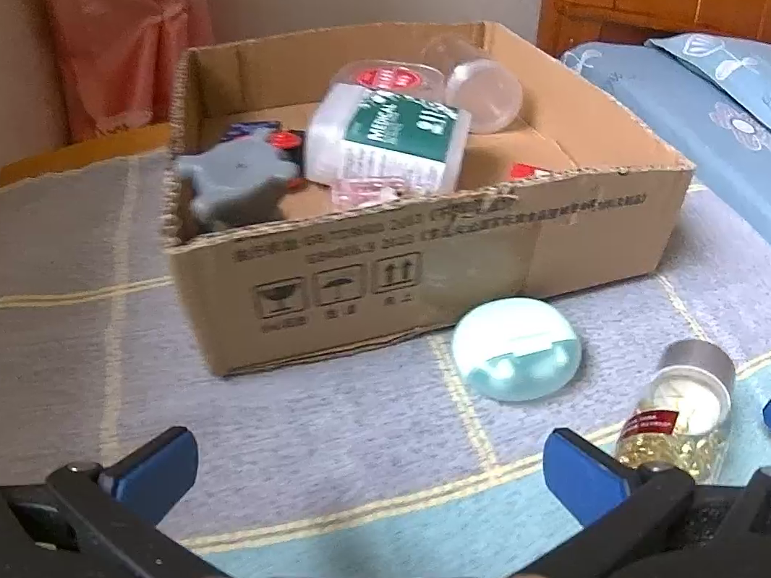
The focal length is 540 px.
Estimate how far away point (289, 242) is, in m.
0.194
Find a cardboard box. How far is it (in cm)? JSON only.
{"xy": [310, 284], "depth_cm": 21.3}
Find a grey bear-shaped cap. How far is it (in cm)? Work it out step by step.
Pixel: (238, 179)
Opposite edges: (193, 194), (297, 169)
Apparent size = sqrt((297 - 193)^2 + (194 - 169)^2) = 107 px
Real size ≈ 4.2 cm
Distance = focal length * real size / apparent size = 540 * 4.2 / 107 = 21.2 cm
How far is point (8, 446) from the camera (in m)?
0.202
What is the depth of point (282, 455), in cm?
21.3
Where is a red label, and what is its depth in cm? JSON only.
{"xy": [652, 421], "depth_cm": 18.2}
